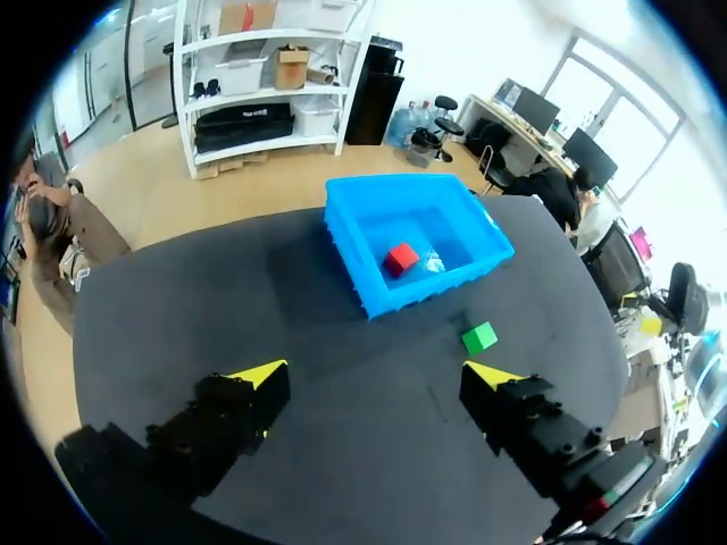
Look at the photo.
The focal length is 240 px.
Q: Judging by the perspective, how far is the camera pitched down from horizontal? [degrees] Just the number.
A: 55
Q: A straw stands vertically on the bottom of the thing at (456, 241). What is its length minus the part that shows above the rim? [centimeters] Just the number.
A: 6.8
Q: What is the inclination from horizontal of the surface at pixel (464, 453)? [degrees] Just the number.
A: 0
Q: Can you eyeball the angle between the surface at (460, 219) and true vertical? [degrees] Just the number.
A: 2
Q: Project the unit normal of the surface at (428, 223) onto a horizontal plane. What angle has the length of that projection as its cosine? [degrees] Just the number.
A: 87
